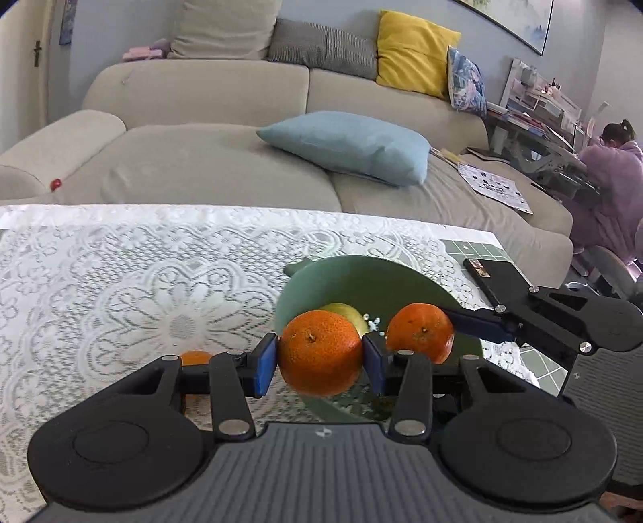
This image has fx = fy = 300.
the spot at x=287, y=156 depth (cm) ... 75.3
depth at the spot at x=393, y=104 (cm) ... 115.9
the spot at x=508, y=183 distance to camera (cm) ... 102.2
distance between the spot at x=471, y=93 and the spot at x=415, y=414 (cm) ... 158.7
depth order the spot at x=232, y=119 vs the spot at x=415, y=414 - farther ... spot at x=232, y=119
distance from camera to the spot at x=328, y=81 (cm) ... 107.8
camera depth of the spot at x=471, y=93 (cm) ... 116.4
